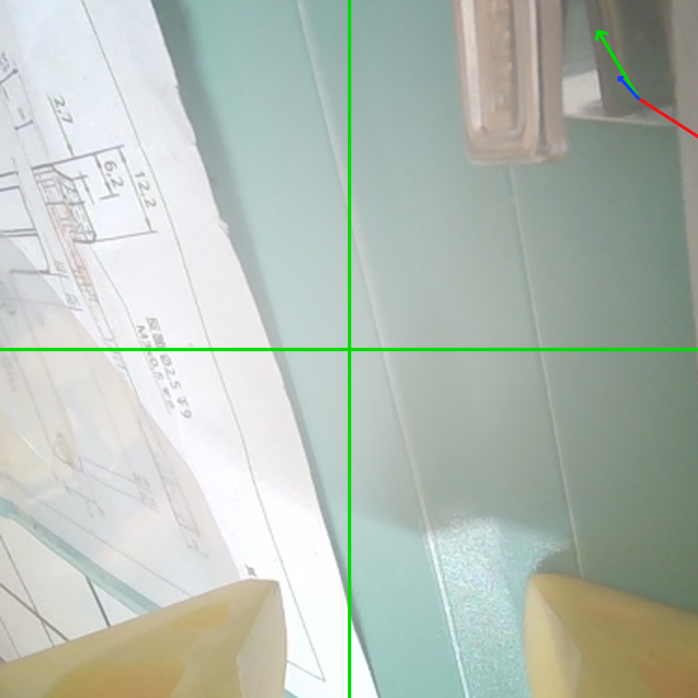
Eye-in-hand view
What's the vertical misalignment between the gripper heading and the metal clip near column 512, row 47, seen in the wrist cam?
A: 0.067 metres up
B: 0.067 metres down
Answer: A
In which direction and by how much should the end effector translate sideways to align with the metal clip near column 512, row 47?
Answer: 0.007 metres right.
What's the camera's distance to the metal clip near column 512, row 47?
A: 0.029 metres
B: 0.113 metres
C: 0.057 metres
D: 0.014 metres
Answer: C
